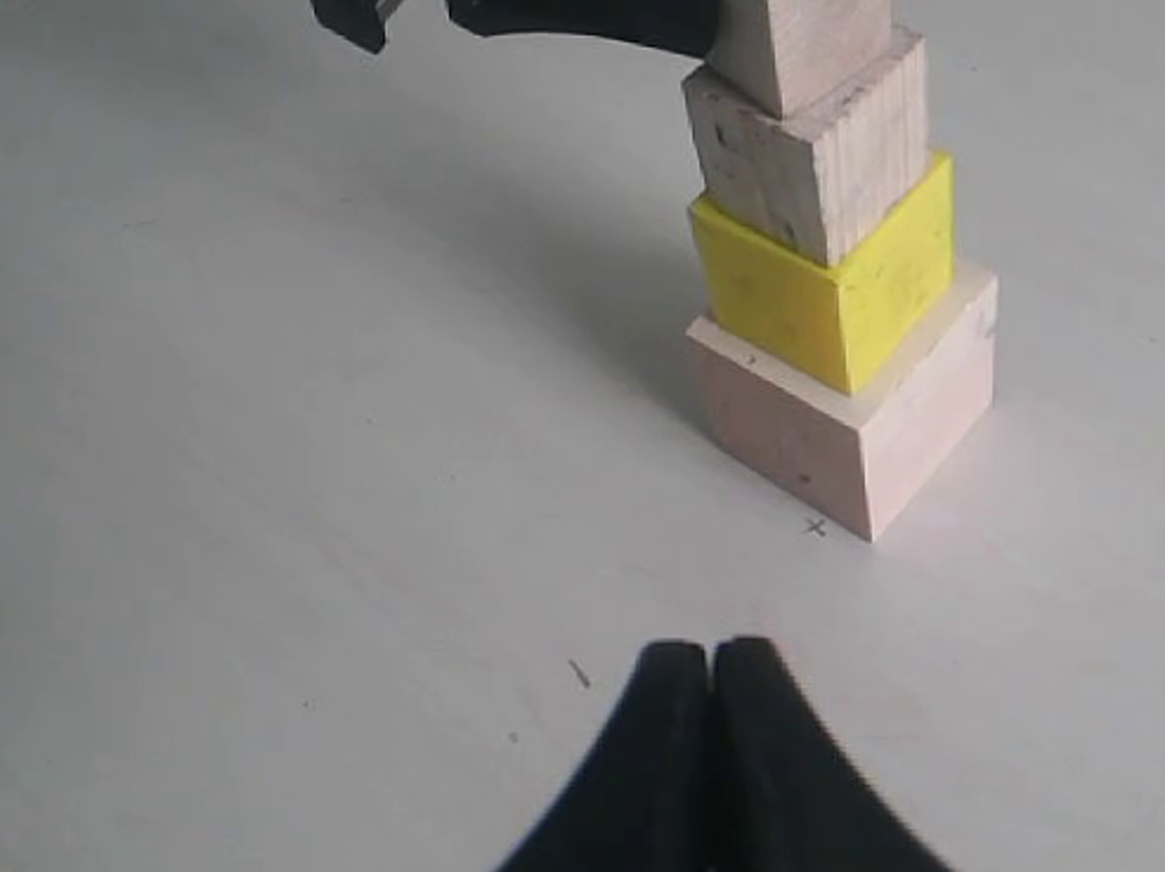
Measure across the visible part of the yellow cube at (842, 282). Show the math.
Actual size ≈ 8.3 cm
Endpoints: (712, 307), (953, 261)
Size in pixels = sqrt((953 - 712)^2 + (307 - 261)^2) = 245 px
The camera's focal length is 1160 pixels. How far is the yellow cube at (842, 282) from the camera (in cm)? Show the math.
Depth = focal length * actual size / size in pixels = 1160 * 8.3 / 245 = 39.3 cm
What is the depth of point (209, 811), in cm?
43.7
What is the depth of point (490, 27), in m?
0.361
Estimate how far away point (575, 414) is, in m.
0.514
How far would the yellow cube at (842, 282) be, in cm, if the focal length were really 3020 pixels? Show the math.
Depth = focal length * actual size / size in pixels = 3020 * 8.3 / 245 = 102.3 cm
